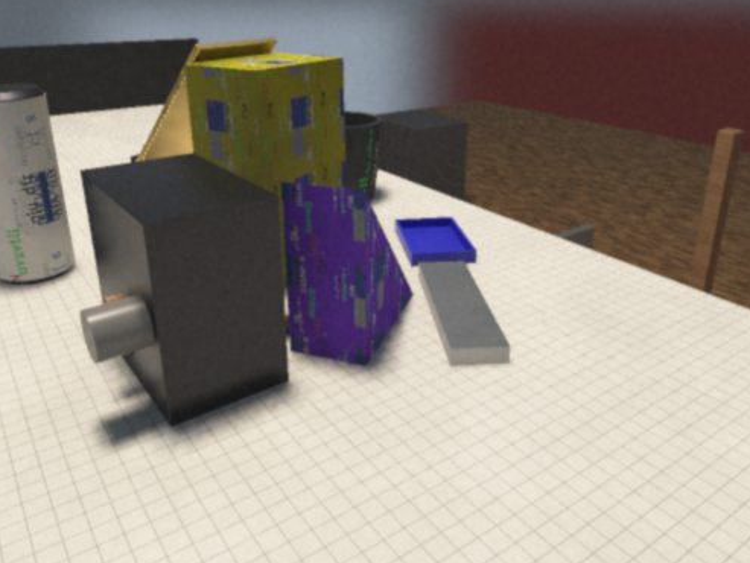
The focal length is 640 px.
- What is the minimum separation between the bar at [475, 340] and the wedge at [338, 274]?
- Approx. 0.007 m.
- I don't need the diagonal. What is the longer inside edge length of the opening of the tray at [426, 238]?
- Approx. 0.072 m.
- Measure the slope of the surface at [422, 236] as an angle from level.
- Approx. 0 degrees.
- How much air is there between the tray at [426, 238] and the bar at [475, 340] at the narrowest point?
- Approx. 0.017 m.
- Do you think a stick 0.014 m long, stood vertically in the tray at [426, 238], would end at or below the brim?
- No.
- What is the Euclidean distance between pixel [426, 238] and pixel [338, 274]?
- Approx. 0.199 m.
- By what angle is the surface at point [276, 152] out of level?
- Approx. 90 degrees.
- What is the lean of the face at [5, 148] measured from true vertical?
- Approx. 0 degrees.
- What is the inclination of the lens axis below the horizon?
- Approx. 25 degrees.
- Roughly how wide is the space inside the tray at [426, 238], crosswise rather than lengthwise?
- Approx. 0.046 m.
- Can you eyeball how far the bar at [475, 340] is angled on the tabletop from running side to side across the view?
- Approx. 85 degrees.
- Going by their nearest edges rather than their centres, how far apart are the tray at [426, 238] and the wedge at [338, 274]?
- Approx. 0.044 m.
